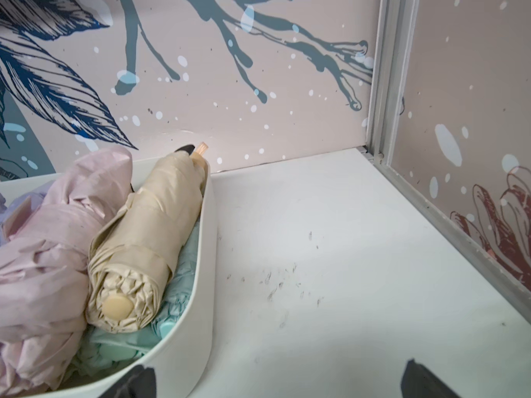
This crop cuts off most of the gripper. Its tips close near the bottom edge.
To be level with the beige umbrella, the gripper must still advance 7cm.
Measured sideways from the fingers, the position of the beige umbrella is 9cm to the left.
